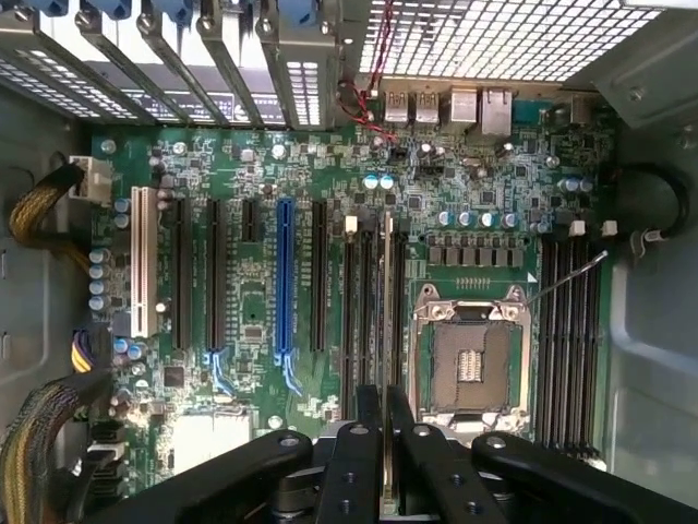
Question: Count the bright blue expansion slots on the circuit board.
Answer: One

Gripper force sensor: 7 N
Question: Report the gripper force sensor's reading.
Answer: 7 N

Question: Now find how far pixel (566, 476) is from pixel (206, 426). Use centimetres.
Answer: ~22.2 centimeters

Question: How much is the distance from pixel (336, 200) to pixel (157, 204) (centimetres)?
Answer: ~10.3 centimeters

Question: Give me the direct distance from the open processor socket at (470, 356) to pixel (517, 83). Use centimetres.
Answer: ~16.0 centimeters

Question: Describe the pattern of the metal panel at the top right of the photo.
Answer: Grid of small holes

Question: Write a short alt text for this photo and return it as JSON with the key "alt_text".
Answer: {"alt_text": "A black robot gripper reaching over a green motherboard inside an open computer case"}

